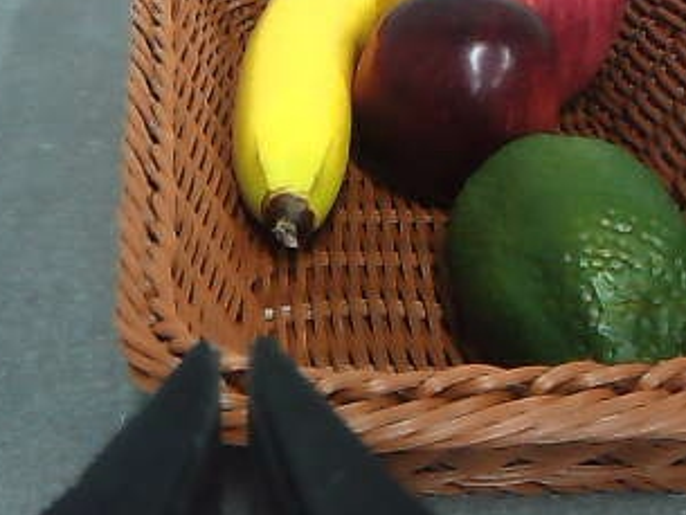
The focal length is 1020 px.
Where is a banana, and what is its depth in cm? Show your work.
Location: (302, 77)
Opposite edges: (248, 45), (352, 87)
Span in the image = √((352 − 248)² + (87 − 45)²) = 112 px
Physical span ≈ 3.8 cm
Distance from the camera = focal length × physical span / span in the image = 1020 × 3.8 / 112 = 34.6 cm
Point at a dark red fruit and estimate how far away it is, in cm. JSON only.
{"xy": [453, 86], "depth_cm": 30.1}
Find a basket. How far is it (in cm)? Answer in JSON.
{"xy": [176, 147], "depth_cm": 26.2}
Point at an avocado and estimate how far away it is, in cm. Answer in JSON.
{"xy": [576, 250], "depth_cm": 23.3}
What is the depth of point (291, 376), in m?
0.110
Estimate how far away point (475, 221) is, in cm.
26.0
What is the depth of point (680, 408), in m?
0.194
